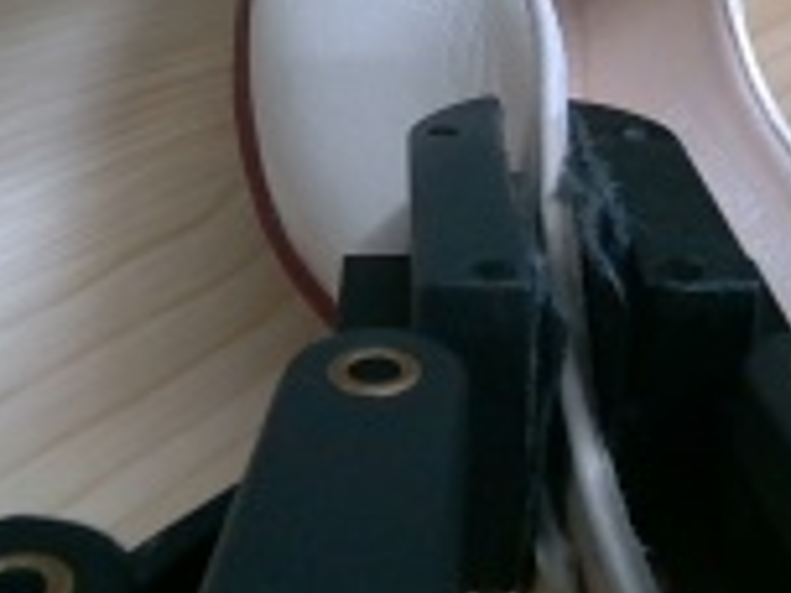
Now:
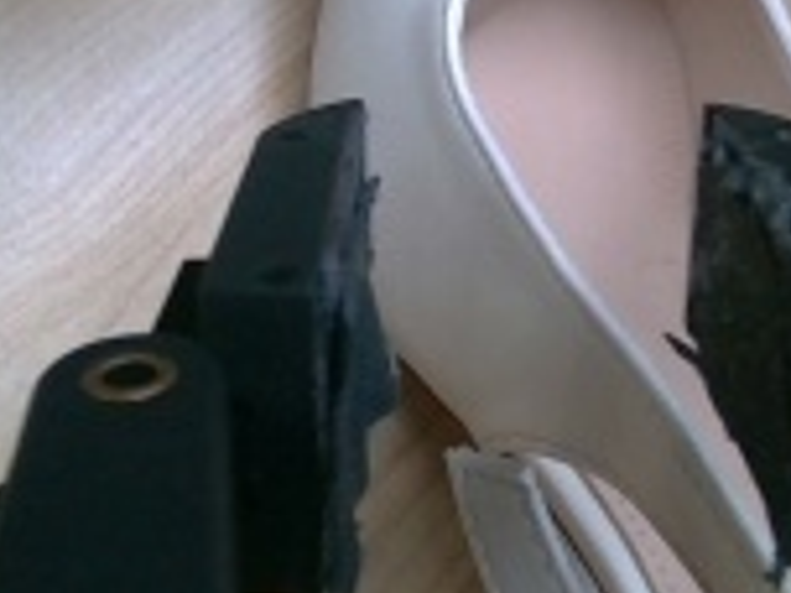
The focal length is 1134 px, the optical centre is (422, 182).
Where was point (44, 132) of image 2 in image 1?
out of view
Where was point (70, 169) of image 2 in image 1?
hidden
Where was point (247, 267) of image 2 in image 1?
on the gripper
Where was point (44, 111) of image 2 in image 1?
out of view
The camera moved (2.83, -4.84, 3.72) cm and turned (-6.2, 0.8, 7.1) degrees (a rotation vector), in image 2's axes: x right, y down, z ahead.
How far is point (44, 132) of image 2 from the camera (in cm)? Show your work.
In image 1: out of view, so can't triangulate
Estimated depth: about 16.7 cm
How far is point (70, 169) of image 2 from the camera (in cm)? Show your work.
In image 1: hidden, so can't triangulate
Estimated depth: about 16.7 cm
